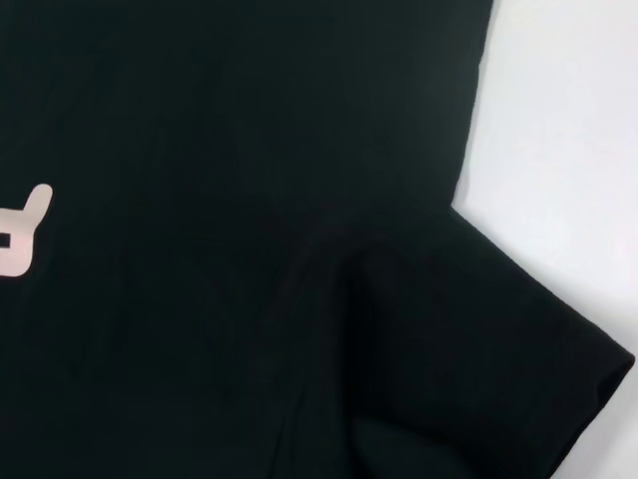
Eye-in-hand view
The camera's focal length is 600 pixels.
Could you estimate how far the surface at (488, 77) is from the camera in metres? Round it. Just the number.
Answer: 0.25
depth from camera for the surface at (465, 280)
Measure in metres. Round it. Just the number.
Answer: 0.22
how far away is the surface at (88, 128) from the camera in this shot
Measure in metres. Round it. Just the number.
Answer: 0.30
